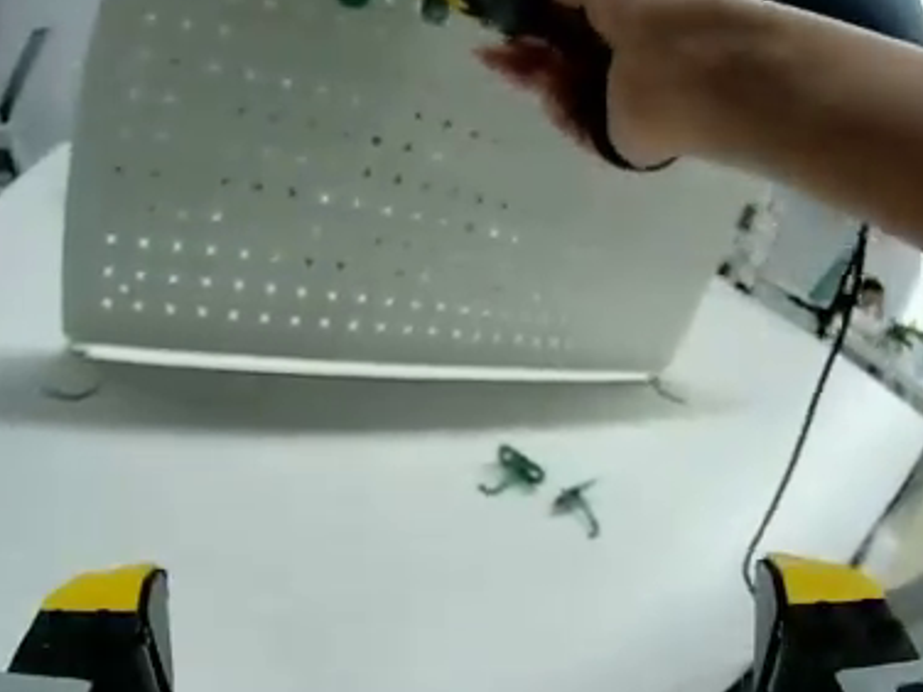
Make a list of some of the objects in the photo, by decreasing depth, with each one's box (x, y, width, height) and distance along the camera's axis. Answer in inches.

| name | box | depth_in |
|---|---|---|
| green plastic hook | [479, 444, 66, 52] | 15.9 |
| green plastic hook | [552, 479, 47, 61] | 15.5 |

